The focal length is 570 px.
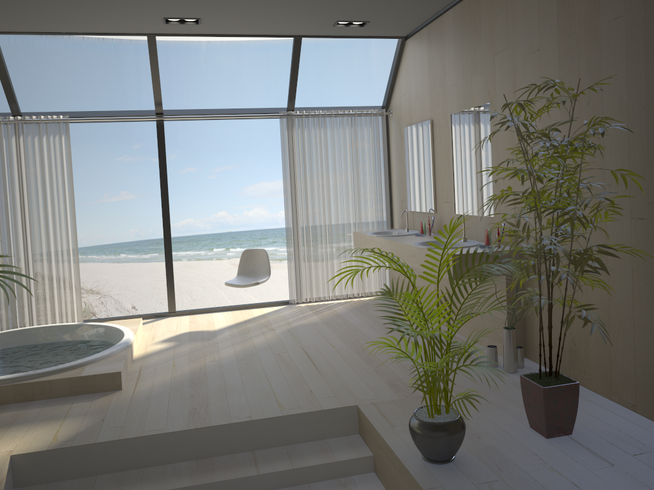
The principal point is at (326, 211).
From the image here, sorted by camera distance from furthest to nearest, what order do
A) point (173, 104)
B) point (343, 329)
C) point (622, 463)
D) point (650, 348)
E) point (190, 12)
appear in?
point (173, 104)
point (343, 329)
point (190, 12)
point (650, 348)
point (622, 463)

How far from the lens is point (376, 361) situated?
4077 millimetres

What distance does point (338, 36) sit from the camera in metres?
5.58

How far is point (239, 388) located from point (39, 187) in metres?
3.20

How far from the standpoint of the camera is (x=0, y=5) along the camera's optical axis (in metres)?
4.22

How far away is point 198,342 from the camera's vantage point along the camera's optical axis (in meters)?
4.85

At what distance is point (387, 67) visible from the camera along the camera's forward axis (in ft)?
52.9

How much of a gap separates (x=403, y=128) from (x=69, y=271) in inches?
145

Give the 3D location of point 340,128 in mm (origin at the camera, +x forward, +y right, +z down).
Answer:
(6213, 144, -908)

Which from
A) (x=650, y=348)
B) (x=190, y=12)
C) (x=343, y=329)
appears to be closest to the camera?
(x=650, y=348)

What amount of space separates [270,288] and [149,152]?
16.8 ft

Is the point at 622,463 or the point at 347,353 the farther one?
the point at 347,353

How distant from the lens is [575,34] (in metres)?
3.28

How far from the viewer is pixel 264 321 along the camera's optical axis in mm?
5468

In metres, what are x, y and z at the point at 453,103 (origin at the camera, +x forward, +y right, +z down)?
(4.82, 1.08, -0.92)

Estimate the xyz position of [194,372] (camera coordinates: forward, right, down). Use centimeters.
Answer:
(403, -94, 115)

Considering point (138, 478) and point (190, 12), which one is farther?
point (190, 12)

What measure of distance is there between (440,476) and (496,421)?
66 centimetres

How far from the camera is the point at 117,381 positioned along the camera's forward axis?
12.3 ft

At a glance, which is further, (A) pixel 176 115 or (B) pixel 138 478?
(A) pixel 176 115

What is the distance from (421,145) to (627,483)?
3.62 metres

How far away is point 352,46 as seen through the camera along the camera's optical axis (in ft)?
53.1

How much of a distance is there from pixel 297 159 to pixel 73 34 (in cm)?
243
